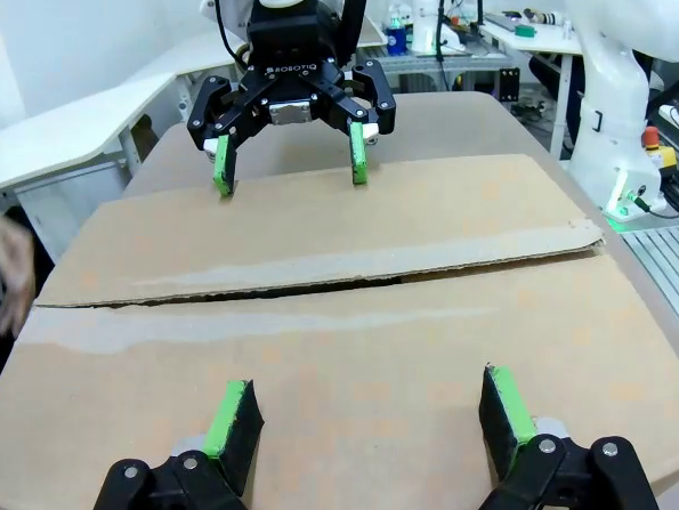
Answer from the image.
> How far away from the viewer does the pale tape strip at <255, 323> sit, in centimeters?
18 cm
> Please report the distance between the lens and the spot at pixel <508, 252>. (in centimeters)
19 cm
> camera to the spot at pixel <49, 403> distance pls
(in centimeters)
15 cm
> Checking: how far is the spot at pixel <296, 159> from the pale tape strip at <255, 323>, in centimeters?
38 cm
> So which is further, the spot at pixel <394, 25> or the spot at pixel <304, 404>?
The spot at pixel <394, 25>
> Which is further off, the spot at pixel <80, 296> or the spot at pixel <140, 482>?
The spot at pixel <80, 296>
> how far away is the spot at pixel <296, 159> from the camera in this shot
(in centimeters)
53 cm
